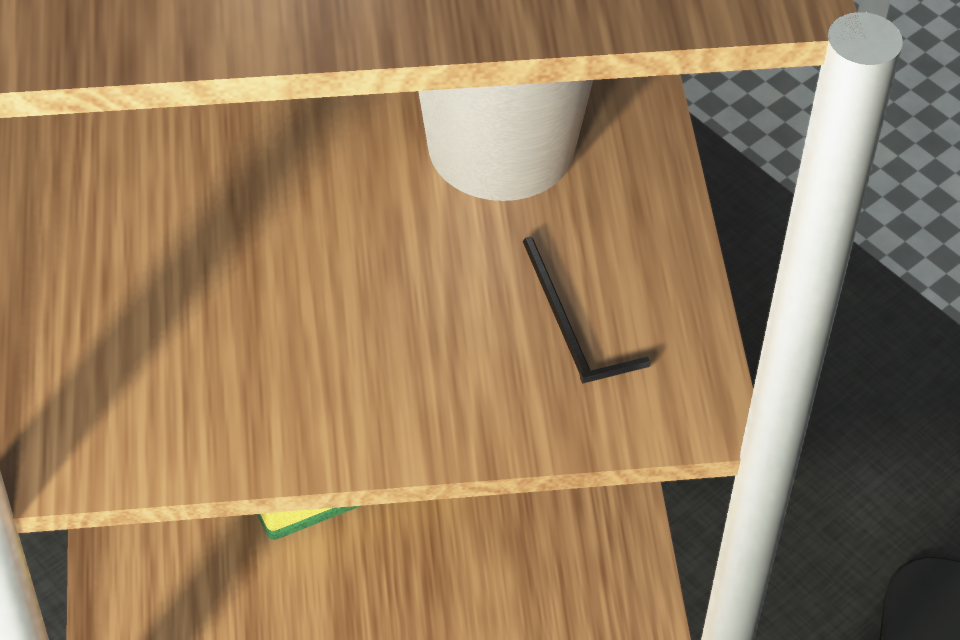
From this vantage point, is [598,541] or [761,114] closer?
[598,541]

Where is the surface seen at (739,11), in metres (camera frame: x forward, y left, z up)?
(0.521, -0.064, 0.076)

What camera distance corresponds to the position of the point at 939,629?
1041 millimetres

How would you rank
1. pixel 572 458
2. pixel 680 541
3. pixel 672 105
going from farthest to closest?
1. pixel 680 541
2. pixel 672 105
3. pixel 572 458

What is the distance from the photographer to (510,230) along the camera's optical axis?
0.72 m

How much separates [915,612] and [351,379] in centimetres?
46.9

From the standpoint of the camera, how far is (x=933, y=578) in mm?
1059

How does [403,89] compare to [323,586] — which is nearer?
[403,89]

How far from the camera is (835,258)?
1.869ft

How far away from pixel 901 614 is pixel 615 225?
0.41 metres

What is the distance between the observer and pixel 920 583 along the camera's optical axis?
1057 mm

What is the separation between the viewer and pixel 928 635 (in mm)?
1039

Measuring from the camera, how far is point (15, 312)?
69.0 centimetres

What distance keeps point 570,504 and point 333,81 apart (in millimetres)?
389

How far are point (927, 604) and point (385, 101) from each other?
45.1cm

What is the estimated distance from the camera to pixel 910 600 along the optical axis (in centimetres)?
105.1

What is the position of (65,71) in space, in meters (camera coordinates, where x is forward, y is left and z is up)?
(0.504, 0.099, 0.059)
